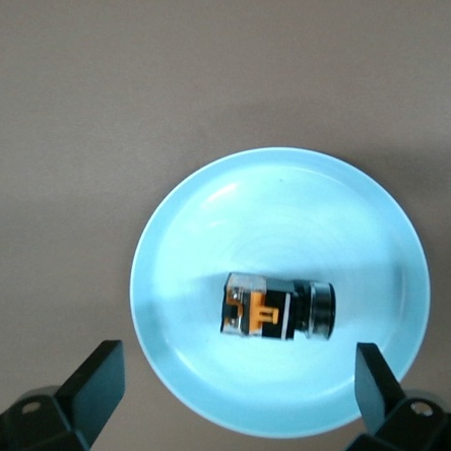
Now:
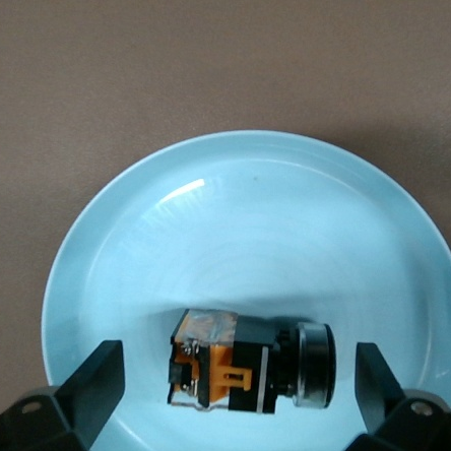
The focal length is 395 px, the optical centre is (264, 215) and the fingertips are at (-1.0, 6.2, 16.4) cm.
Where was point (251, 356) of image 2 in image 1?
[278, 300]
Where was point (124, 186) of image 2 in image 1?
[188, 186]
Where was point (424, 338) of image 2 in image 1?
[398, 297]
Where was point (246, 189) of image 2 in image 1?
[274, 188]
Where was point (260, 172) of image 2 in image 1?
[284, 176]
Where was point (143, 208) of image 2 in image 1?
[201, 200]
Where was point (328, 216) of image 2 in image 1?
[333, 209]
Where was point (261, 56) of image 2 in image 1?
[286, 95]
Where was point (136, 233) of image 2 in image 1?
[195, 218]
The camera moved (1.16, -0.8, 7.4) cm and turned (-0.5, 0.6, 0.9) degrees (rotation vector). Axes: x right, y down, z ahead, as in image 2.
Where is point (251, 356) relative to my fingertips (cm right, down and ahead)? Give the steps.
Match in image 1: (278, 300)
Lens distortion: small
Without the rotation = (278, 300) rotated by (0.5, -0.6, -0.9) degrees = (275, 296)
Shift in y = 296 − 356 = -60 px
Pixels from centre = 296 − 215 = 81 px
Depth = (focal length × move down − pixels from centre × move ahead) ÷ shift = (395 × (-0.8) − 81 × 7.4) ÷ (-60) = (-316 − 599.4) ÷ (-60) = -915.4 ÷ (-60) = 15.3 cm
Right of the camera = (x − centre x) × depth ÷ focal length = (251 − 264) × 15.3 ÷ 395 = -0.5 cm
Down from the camera = (y − centre y) × depth ÷ focal length = (356 − 215) × 15.3 ÷ 395 = 5.5 cm
From the fingertips = (right, down, depth) − fingertips = (-0.5, 5.5, 15.3) − (-1.0, 6.2, 16.4) = (0.5, -0.7, -1.1) cm
Between the fingers? yes
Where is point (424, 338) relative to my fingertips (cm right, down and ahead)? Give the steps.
Match in image 1: (398, 297)
Lens distortion: small
Without the rotation = (398, 297) rotated by (0.5, -0.6, -0.9) degrees = (394, 291)
Shift in y = 291 − 338 = -47 px
Pixels from centre = 291 − 215 = 76 px
Depth = (focal length × move down − pixels from centre × move ahead) ÷ shift = (395 × (-0.8) − 76 × 7.4) ÷ (-47) = (-316 − 562.4) ÷ (-47) = -878.4 ÷ (-47) = 18.7 cm
Right of the camera = (x − centre x) × depth ÷ focal length = (424 − 264) × 18.7 ÷ 395 = 7.6 cm
Down from the camera = (y − centre y) × depth ÷ focal length = (338 − 215) × 18.7 ÷ 395 = 5.8 cm
From the fingertips = (right, down, depth) − fingertips = (7.6, 5.8, 18.7) − (-1.0, 6.2, 16.4) = (8.6, -0.4, 2.3) cm
Between the fingers? no
